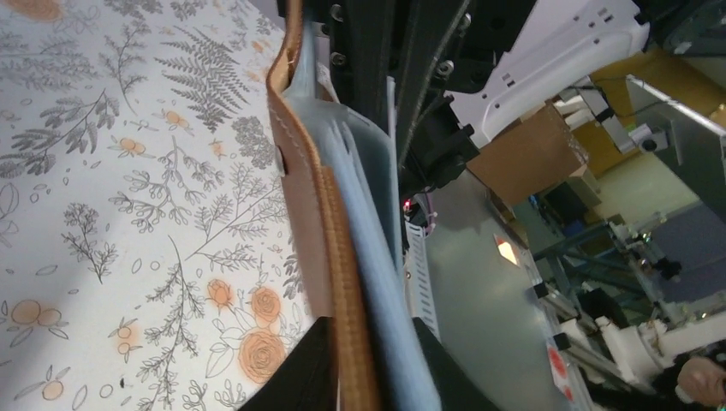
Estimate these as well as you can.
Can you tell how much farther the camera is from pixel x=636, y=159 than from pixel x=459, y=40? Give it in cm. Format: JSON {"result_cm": 535.8}
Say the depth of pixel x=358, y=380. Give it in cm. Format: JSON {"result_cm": 7.0}
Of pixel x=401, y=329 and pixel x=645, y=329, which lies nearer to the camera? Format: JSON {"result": "pixel x=401, y=329"}
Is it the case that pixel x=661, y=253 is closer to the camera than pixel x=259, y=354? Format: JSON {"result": false}
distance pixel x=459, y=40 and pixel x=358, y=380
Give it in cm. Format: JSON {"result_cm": 13.1}
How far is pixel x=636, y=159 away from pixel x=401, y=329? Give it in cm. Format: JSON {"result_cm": 682.6}
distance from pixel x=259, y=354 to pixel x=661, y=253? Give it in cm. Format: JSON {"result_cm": 391.8}
